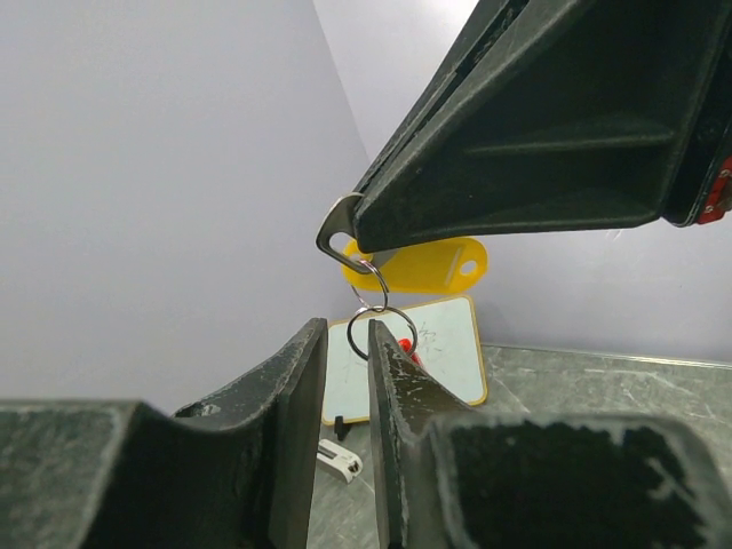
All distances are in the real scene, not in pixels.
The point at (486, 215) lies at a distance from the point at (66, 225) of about 640 mm.
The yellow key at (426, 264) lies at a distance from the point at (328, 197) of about 767 mm.
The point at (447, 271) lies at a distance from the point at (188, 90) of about 692 mm.
